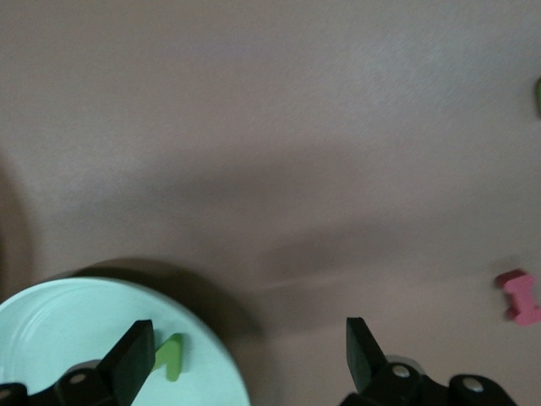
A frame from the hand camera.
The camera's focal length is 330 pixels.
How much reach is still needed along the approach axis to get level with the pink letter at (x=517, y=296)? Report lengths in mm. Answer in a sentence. In the gripper's forward direction, the gap from the tips to the pink letter at (x=517, y=296) measures 29 millimetres.
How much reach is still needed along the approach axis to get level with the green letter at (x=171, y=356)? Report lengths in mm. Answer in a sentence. In the gripper's forward direction, the gap from the tips to the green letter at (x=171, y=356) measures 52 millimetres.
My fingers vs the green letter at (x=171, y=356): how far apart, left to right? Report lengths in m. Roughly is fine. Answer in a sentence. The lateral offset of the green letter at (x=171, y=356) from the gripper fingertips is 0.06 metres left.
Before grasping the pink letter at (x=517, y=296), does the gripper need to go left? No.
